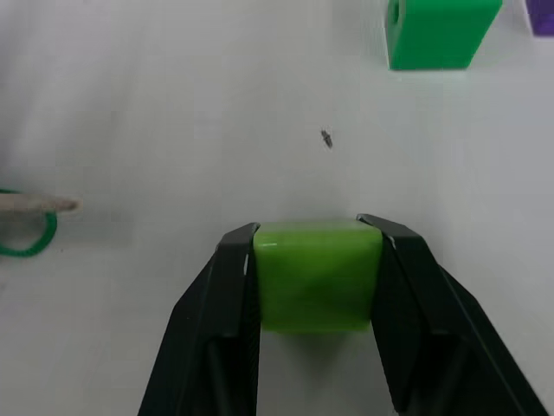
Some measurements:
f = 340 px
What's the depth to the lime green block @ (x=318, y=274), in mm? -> 77 mm
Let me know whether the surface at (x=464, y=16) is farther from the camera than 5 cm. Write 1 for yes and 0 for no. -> 1
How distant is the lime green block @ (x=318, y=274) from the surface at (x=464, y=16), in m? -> 0.099 m
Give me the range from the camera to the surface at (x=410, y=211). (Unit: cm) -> 11.0 cm
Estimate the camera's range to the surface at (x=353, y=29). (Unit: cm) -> 14.6 cm
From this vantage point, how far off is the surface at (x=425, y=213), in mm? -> 109 mm
